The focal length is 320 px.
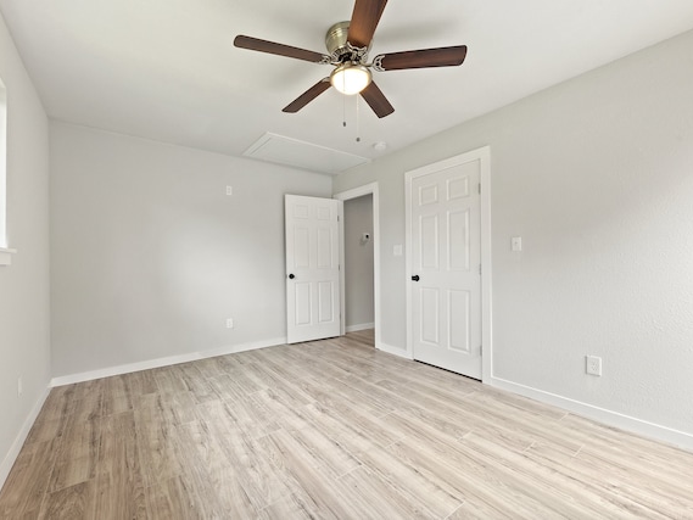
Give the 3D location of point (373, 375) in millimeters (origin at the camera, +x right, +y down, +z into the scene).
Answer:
(259, 1129, 3077)

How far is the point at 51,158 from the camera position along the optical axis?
2.92 meters

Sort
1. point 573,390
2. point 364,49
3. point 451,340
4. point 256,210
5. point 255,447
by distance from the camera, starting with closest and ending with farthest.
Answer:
1. point 364,49
2. point 255,447
3. point 573,390
4. point 451,340
5. point 256,210

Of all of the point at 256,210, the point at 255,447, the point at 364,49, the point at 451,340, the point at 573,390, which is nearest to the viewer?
the point at 364,49

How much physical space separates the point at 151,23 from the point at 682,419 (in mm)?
3802

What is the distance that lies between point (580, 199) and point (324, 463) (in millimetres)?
2444

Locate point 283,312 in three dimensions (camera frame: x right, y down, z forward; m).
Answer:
(-0.86, 0.72, 4.30)

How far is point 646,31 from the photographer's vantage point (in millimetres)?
1828

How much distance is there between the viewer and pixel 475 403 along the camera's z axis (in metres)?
2.47

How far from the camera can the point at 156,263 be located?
11.2ft

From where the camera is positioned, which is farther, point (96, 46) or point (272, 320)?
point (272, 320)

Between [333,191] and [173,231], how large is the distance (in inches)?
89.7

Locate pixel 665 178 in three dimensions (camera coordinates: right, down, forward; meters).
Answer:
(1.94, -0.50, 1.92)

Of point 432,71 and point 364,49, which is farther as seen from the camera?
point 432,71

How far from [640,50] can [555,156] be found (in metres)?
0.72

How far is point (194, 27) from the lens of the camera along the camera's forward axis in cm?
177

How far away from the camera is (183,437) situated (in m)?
2.04

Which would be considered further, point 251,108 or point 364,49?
point 251,108

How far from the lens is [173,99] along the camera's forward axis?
2530mm

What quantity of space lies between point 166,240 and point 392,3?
309 cm

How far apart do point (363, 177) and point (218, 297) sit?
2398mm

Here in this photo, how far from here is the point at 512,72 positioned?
221 cm

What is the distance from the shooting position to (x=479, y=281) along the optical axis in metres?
2.90
